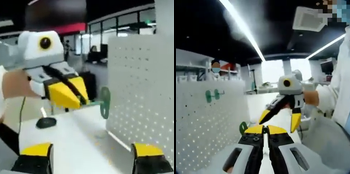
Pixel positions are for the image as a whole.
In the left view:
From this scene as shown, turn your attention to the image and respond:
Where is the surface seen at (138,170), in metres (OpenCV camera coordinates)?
(0.032, 0.054, 0.064)

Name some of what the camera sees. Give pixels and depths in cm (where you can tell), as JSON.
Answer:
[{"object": "white table", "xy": [77, 171], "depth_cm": 32.1}, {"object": "green hook", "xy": [104, 102]}]

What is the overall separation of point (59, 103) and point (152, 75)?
23.5cm

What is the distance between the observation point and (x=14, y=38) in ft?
13.552

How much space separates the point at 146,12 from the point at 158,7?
3.373 ft

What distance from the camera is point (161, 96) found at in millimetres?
267

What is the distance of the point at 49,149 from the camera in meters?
0.093

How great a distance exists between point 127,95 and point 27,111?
2366mm

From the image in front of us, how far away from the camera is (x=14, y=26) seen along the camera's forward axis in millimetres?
4007

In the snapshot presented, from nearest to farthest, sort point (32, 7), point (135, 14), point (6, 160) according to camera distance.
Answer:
point (6, 160), point (32, 7), point (135, 14)

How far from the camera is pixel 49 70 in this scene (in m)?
0.235

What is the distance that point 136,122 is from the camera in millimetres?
351

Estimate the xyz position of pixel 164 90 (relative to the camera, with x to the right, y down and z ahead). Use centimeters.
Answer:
(17.8, 0.8, 25.8)

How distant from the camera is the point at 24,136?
0.467m

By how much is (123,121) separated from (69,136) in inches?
9.03

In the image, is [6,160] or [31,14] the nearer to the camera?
[6,160]

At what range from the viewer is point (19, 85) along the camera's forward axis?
26.1 centimetres

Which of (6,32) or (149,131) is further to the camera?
(6,32)
